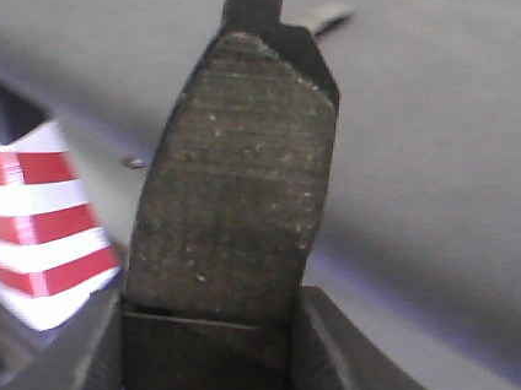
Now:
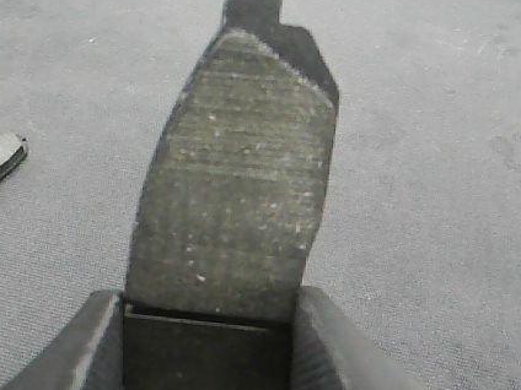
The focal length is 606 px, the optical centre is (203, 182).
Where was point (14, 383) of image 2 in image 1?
on the gripper
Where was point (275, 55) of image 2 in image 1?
moved
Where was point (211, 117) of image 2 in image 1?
moved
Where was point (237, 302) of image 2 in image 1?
moved
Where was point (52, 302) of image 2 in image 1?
[496, 166]
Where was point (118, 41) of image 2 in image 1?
out of view
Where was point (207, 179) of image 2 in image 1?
moved
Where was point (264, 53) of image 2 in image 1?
moved
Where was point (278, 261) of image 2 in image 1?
moved
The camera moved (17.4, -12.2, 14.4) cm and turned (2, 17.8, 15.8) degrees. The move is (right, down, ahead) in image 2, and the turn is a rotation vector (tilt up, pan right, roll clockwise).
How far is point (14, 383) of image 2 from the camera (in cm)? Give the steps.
Match in image 1: it moves with the camera, so can't triangulate
Estimated depth ≈ 8.9 cm
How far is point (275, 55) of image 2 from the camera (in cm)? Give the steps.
Match in image 1: it moved, so can't triangulate
Estimated depth ≈ 11.3 cm
